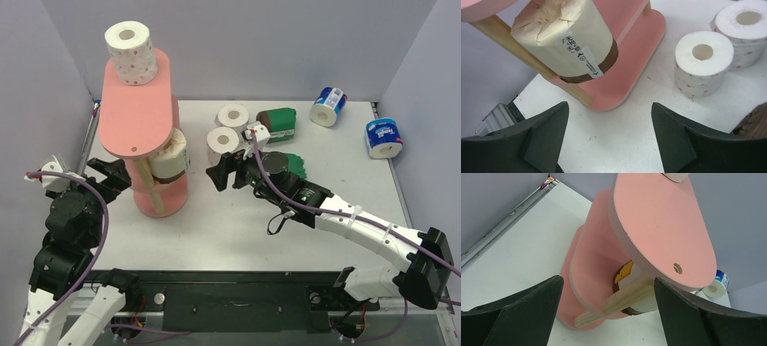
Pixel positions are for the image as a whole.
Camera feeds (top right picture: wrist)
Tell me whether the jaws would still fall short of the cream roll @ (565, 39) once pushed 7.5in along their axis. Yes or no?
No.
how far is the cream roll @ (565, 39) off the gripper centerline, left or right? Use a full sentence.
With respect to the gripper tips, the lateral displacement of the cream roll @ (565, 39) is 0.053m to the left.
